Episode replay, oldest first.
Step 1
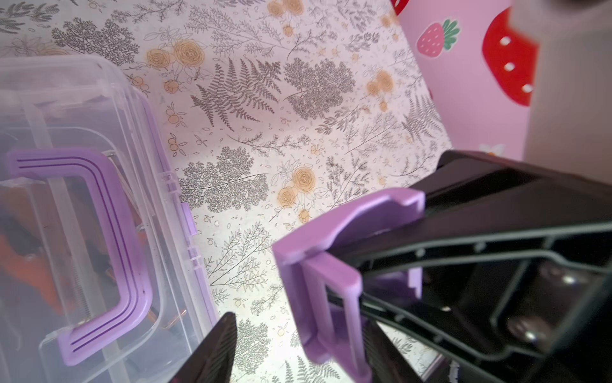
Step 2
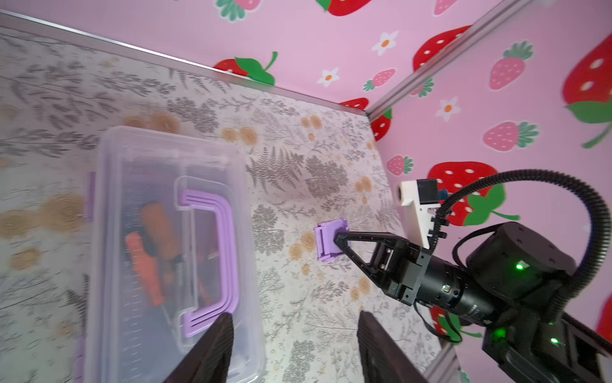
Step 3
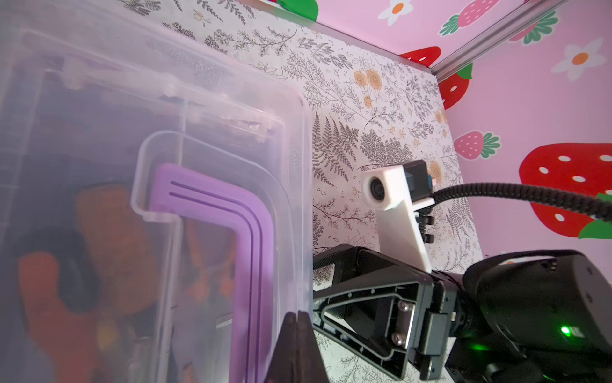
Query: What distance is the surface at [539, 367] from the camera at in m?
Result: 0.16m.
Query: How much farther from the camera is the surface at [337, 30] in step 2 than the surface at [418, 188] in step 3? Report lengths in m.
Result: 0.28m.
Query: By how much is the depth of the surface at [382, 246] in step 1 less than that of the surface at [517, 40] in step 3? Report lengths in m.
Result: 0.39m.
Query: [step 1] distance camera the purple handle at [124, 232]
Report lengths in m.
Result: 0.15m.
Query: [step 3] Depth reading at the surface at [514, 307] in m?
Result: 0.16m.
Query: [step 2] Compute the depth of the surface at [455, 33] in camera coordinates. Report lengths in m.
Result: 0.55m.
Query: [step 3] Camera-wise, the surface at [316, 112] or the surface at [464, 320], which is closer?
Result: The surface at [464, 320].
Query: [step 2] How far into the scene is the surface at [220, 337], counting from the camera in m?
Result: 0.08m.
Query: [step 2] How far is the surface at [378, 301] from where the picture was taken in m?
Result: 0.52m.
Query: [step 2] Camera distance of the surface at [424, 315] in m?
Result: 0.62m.
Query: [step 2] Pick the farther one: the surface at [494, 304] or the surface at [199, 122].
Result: The surface at [199, 122].
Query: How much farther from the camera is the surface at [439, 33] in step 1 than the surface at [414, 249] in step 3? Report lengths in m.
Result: 0.32m.
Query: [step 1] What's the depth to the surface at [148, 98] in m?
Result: 0.28m.
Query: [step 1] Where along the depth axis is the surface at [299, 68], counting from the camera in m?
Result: 0.37m.
